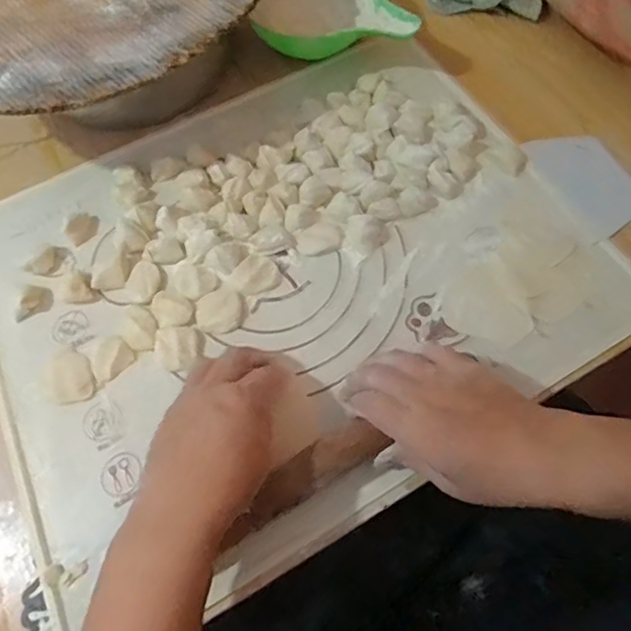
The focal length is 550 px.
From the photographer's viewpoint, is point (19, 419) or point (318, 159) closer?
point (19, 419)

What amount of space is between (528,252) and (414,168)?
0.417ft

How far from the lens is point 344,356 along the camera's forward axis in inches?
17.66

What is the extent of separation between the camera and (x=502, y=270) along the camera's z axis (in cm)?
46.4

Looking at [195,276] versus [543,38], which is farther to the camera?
[543,38]

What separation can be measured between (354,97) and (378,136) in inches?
2.69

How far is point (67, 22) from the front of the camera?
442 millimetres

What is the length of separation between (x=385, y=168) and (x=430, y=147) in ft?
0.19

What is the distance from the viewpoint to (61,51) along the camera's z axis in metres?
0.43

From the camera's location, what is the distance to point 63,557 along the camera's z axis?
1.338ft

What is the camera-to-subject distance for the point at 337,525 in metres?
0.41

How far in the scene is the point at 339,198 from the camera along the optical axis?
1.594ft

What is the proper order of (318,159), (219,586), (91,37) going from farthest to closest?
(318,159) > (91,37) > (219,586)

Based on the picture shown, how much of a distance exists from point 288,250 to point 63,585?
288 mm

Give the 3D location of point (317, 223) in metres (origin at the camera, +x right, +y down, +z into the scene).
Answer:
(0.002, -0.084, 0.483)

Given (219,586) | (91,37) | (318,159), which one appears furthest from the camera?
(318,159)

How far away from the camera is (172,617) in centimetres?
29.3

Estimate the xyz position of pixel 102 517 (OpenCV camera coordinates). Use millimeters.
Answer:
(-150, 138, 416)

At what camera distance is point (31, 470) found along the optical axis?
0.43 meters

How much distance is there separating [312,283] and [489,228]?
165 millimetres

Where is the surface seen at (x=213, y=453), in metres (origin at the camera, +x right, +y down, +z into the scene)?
(-0.059, 0.077, 0.335)

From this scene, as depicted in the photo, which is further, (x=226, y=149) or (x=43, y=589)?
(x=226, y=149)

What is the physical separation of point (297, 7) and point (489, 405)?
0.50 m
